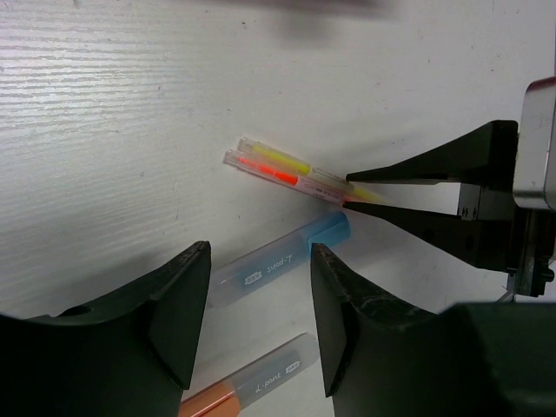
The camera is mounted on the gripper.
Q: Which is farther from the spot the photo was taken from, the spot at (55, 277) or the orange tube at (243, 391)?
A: the orange tube at (243, 391)
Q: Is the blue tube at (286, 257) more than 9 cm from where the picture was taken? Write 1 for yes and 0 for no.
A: 1
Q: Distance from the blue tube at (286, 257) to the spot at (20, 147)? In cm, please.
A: 15.6 cm
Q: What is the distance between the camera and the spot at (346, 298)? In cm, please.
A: 8.5 cm
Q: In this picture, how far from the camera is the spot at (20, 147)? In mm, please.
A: 152 mm
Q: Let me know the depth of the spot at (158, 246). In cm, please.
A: 19.2 cm
